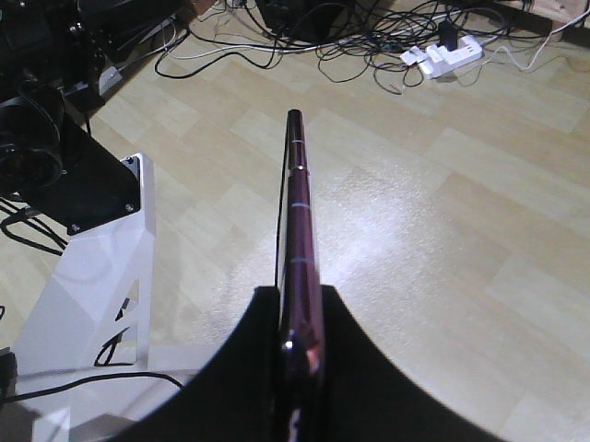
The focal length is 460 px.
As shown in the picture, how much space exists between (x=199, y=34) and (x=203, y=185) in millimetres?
833

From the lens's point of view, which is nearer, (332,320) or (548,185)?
(332,320)

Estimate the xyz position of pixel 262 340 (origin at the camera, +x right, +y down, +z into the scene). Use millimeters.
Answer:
(-7, 26, 90)

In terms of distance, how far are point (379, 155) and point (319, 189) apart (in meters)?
0.209

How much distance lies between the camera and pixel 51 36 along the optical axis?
0.338 metres

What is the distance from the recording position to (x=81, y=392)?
490 millimetres

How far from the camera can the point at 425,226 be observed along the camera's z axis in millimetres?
1231

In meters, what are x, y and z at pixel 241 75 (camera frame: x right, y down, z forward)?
(-0.207, -0.508, 1.737)

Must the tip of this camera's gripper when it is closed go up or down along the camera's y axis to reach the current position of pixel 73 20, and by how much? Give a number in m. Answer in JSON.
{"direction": "up", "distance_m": 0.172}

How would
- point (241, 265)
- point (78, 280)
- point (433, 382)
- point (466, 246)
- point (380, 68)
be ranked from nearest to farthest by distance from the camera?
point (78, 280) < point (433, 382) < point (466, 246) < point (241, 265) < point (380, 68)

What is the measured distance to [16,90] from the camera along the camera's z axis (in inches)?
14.08

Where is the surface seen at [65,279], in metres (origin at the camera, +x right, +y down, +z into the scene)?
(-0.265, 0.081, 0.529)

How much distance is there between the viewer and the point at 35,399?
1.531ft

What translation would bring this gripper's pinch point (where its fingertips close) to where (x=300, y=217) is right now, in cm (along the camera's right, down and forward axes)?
(0.1, -2.7, 1.2)

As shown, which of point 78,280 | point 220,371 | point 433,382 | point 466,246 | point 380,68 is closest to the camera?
point 220,371

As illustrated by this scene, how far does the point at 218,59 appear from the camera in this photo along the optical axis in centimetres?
186.2

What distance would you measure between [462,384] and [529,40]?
106.1 cm

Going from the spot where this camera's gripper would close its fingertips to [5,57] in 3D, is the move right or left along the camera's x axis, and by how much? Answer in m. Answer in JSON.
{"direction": "left", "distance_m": 0.208}

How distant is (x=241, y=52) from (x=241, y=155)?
51.6cm

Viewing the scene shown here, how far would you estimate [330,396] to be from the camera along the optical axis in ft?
0.243

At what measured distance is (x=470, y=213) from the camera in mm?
1206

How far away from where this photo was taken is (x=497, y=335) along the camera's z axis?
1.056 metres

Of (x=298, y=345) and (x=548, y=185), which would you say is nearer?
(x=298, y=345)

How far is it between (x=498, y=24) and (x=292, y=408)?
1696mm

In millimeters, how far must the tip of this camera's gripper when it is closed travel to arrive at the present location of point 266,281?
1191

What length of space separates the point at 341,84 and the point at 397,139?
1.033 feet

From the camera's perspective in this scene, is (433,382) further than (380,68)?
No
